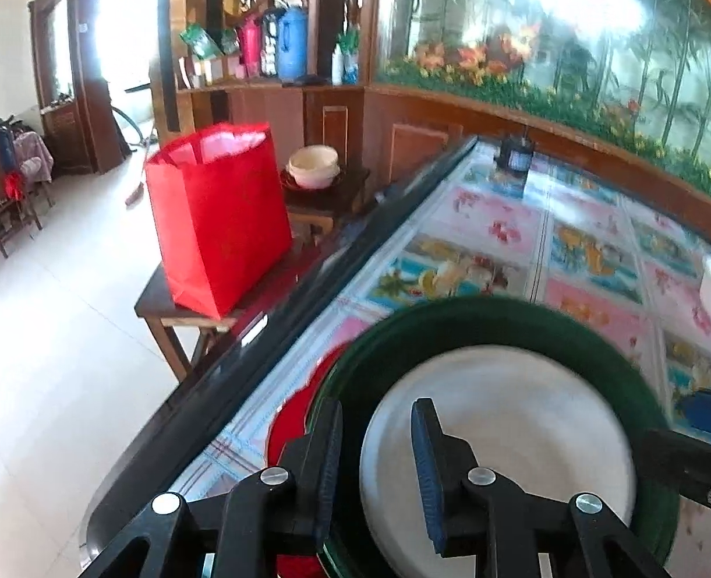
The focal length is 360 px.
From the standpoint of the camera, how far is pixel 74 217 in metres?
2.021

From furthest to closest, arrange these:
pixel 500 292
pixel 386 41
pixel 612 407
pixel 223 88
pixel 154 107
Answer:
pixel 154 107 > pixel 223 88 > pixel 386 41 > pixel 500 292 > pixel 612 407

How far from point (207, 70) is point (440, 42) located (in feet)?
3.528

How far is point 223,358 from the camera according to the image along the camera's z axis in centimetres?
23.5

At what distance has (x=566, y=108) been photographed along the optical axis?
102.5cm

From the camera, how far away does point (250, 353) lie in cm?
23.7

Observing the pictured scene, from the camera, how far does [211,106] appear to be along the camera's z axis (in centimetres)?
171.1

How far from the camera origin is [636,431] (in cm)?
12.2

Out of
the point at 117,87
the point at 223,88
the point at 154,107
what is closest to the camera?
the point at 223,88

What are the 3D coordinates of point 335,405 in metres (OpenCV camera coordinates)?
(-0.006, 0.035, 0.106)

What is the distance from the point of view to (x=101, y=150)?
257.7 cm

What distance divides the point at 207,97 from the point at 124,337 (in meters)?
1.308

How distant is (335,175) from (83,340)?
1203mm

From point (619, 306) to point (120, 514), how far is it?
0.444 m

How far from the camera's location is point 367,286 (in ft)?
0.977

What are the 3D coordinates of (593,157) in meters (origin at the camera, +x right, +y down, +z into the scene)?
(0.827, -0.491, 1.012)

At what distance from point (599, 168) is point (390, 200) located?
1076mm

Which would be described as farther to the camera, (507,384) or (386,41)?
(386,41)

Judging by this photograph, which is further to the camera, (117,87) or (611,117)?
(117,87)

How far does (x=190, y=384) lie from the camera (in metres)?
0.222

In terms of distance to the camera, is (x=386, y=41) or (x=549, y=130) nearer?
(x=549, y=130)

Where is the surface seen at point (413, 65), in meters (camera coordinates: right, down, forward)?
(0.208, -0.873, 1.189)

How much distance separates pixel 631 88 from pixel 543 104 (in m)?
0.369
